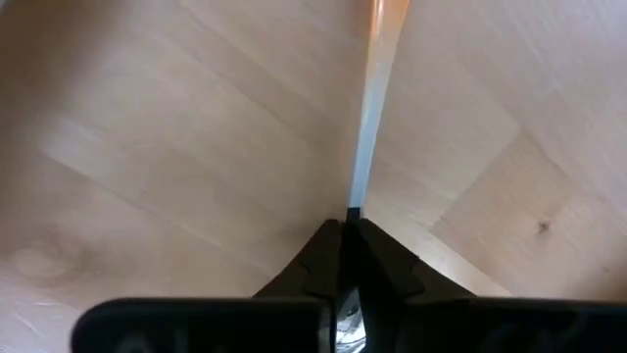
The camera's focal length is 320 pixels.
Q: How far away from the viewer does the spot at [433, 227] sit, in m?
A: 0.106 m.
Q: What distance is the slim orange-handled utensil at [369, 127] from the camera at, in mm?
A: 92 mm.
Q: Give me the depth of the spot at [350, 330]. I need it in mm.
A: 107 mm.
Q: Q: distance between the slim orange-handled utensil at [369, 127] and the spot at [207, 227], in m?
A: 0.057 m.
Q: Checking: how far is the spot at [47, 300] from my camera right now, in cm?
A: 9.7 cm.
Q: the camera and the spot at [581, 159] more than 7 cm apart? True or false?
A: True.
